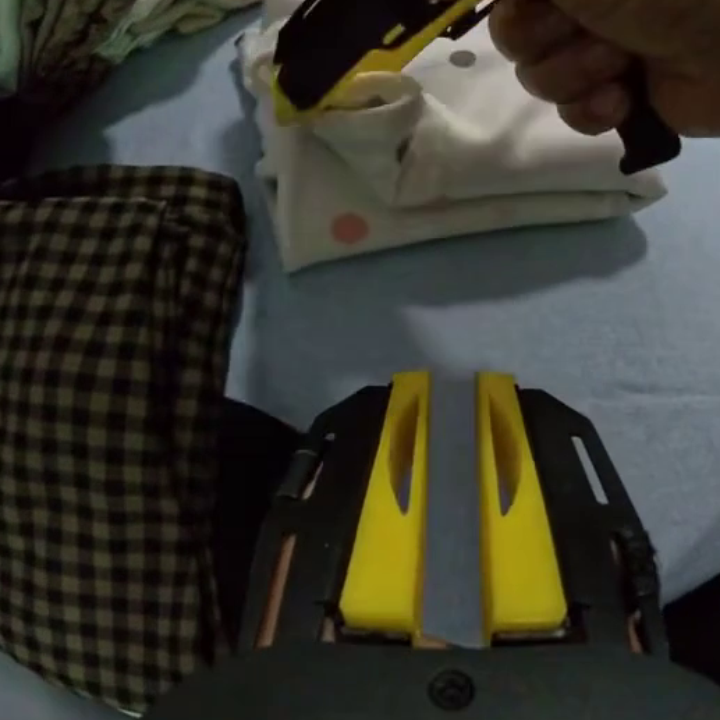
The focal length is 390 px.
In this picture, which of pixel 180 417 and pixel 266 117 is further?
pixel 266 117

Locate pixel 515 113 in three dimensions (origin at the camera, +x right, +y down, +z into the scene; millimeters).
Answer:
(99, -174, 228)

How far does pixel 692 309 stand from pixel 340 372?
0.28m

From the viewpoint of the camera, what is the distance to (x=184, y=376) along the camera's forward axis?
200 millimetres

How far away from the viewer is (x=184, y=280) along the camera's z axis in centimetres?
20.8

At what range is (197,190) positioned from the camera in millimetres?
226

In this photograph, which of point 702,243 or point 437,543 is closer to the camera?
point 437,543

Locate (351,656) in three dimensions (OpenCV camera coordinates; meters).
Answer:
(-0.003, 0.043, 0.048)

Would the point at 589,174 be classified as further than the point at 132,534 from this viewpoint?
Yes

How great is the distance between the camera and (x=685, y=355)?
23.3cm

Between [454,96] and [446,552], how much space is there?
31.4cm

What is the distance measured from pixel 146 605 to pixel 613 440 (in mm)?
293

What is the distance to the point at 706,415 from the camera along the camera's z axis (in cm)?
22.0

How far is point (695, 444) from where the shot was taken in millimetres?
214

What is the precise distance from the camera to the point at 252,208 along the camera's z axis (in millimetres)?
272

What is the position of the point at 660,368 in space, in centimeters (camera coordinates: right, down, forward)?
(21.8, 0.3, 23.1)

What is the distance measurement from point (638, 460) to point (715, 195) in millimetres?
306

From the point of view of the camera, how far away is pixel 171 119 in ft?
1.00

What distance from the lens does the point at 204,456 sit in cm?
19.7

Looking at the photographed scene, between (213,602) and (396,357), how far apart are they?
0.18m

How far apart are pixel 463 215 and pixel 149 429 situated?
219 mm
